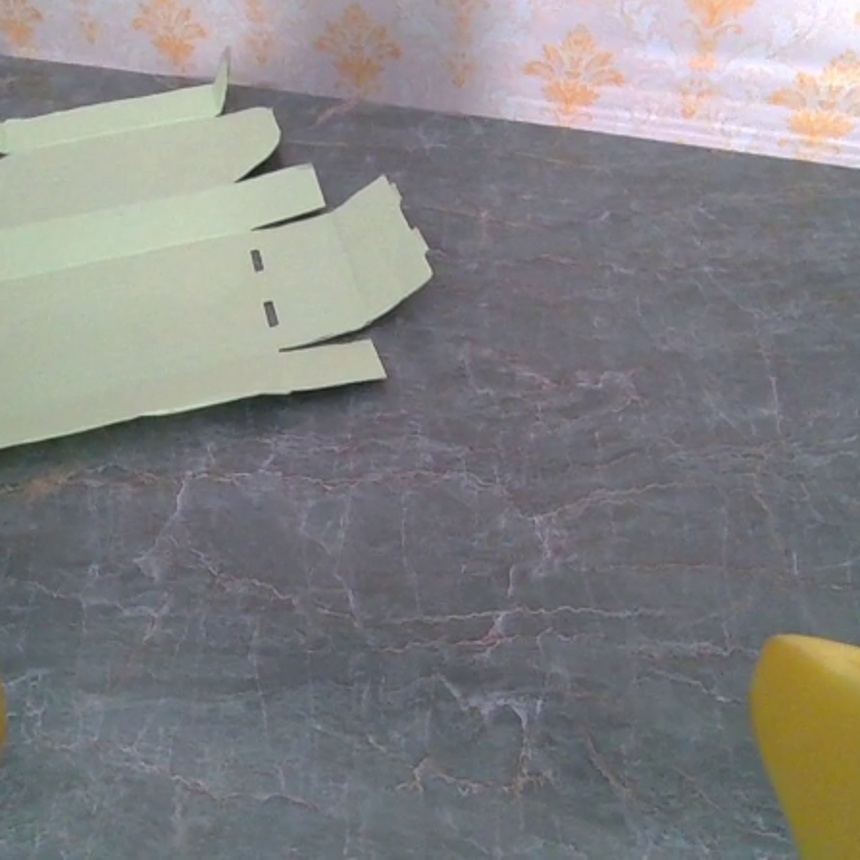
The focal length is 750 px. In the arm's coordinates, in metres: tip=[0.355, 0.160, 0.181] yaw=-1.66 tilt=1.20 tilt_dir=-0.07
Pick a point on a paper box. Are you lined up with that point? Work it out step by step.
Paper box: at (131, 312)
Spot straight below the gripper: below the picture
Offset right in the picture ≈ -0.132 m
Offset up in the picture ≈ 0.257 m
Picture right, in the arm's axes = (cos(yaw), sin(yaw)) = (cos(-1.66), sin(-1.66)) = (-0.089, -0.996)
Picture up, in the arm's axes = (-sin(yaw), cos(yaw)) = (0.996, -0.089)
Move = offset right · picture right + offset up · picture up = -0.132 · (-0.089, -0.996) + 0.257 · (0.996, -0.089) = (0.268, 0.109) m
Goal = tip + move = (0.355, 0.160) + (0.268, 0.109) = (0.623, 0.269) m
Length of the move = √(0.268² + 0.109²) = 0.289 m
Lined up (within 0.02 m)? 0.289 ≥ 0.02, so no
